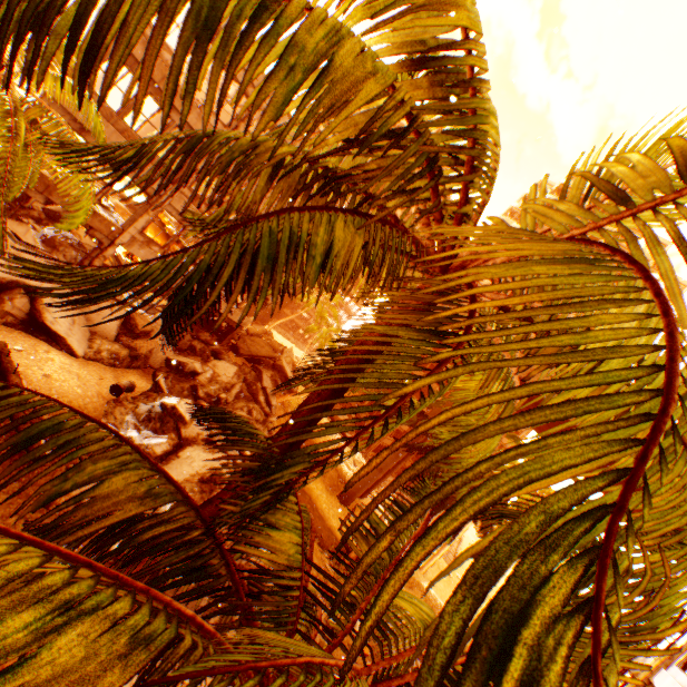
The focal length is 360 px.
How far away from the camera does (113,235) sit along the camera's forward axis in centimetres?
1614

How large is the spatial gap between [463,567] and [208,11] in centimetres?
5351

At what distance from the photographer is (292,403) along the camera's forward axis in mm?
30536

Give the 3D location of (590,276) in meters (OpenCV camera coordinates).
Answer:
(1.09, -0.29, 1.57)

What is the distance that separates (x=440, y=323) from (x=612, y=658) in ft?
5.80

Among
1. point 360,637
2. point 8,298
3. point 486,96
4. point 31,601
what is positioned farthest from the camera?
point 8,298

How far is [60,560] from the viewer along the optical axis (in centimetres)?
131

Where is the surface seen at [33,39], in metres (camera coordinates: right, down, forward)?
(-1.90, -1.87, 2.24)

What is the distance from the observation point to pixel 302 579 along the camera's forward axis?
2.04 meters

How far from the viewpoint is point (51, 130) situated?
8746mm

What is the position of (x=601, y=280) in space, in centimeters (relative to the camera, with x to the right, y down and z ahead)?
(113, -27, 155)

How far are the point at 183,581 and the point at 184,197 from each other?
18.3 meters

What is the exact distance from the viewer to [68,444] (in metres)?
2.06

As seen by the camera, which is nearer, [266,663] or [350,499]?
[266,663]

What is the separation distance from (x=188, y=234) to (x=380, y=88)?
4802 mm

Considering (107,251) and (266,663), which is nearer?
(266,663)

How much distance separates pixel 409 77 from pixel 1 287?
49.2 feet

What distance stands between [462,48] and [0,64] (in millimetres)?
2832

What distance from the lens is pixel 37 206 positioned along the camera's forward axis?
17681mm

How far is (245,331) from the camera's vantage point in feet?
107

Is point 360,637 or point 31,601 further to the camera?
point 31,601

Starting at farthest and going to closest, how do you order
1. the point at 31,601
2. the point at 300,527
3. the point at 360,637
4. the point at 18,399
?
the point at 18,399
the point at 300,527
the point at 31,601
the point at 360,637

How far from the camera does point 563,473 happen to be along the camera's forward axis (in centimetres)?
137
